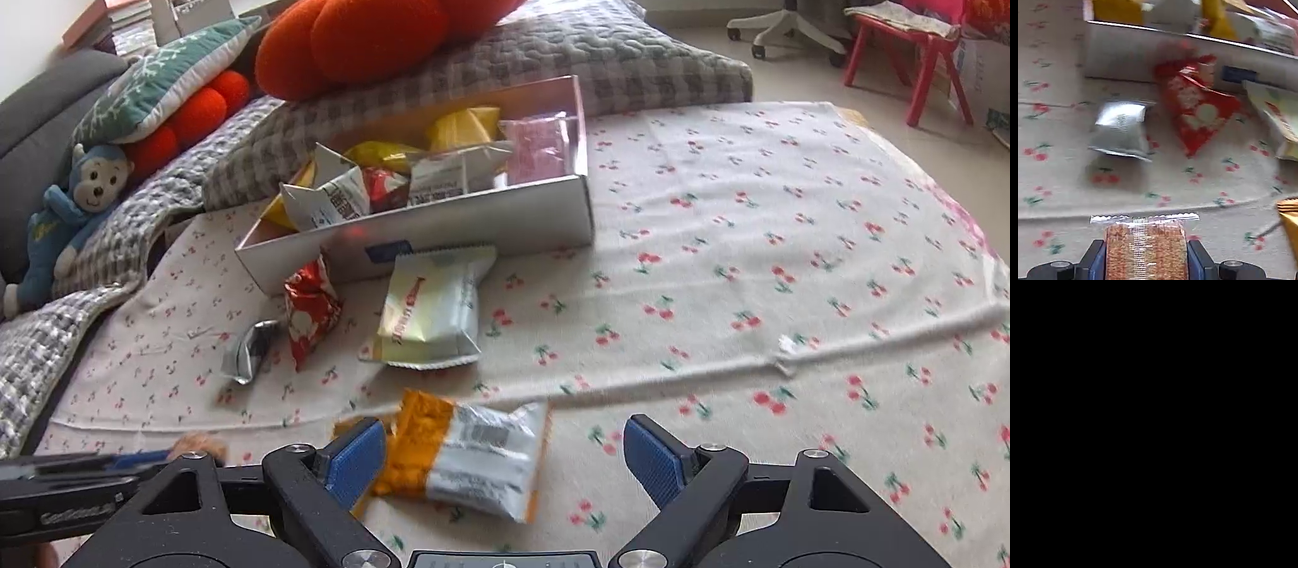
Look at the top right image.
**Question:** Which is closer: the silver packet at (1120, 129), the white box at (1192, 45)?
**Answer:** The silver packet.

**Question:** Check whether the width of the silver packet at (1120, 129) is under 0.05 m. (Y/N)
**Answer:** Y.

